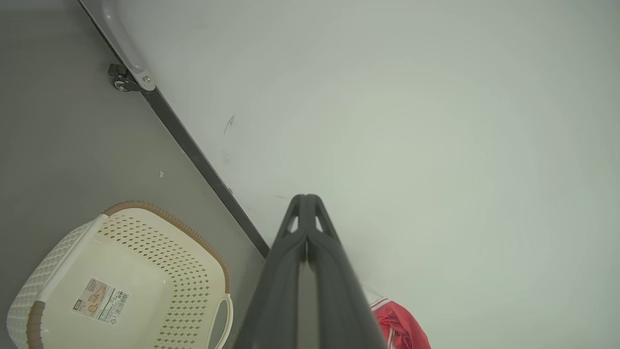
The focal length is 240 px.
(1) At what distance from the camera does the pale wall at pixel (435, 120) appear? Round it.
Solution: 21 inches
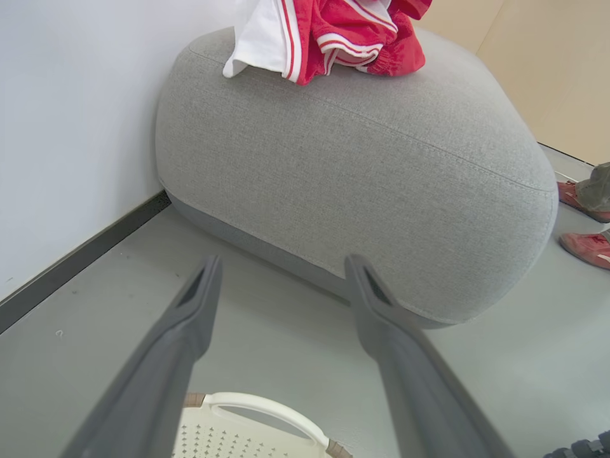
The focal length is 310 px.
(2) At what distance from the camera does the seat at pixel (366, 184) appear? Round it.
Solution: 15 inches
